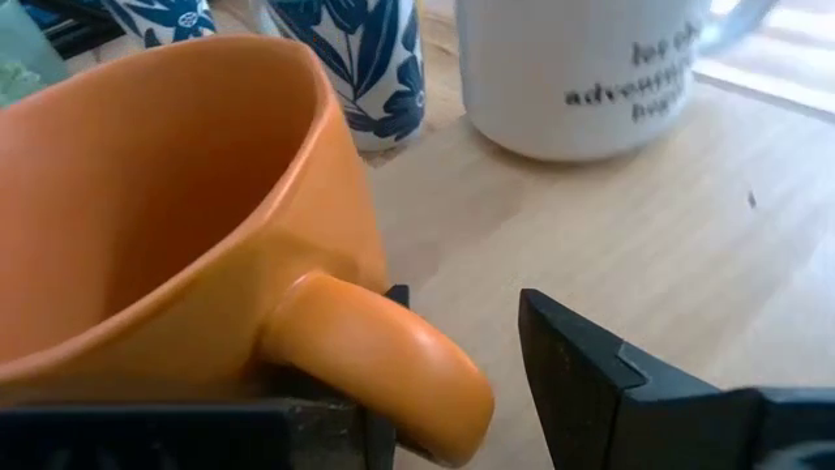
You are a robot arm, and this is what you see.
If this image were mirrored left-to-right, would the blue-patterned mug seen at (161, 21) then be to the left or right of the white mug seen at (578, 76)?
Right.
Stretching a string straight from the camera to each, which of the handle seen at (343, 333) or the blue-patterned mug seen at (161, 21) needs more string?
The blue-patterned mug.
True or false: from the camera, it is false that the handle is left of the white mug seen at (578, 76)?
False.
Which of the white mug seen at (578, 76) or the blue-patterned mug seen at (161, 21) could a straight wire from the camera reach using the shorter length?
The white mug.
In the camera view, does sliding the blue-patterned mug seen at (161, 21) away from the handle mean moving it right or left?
Left.
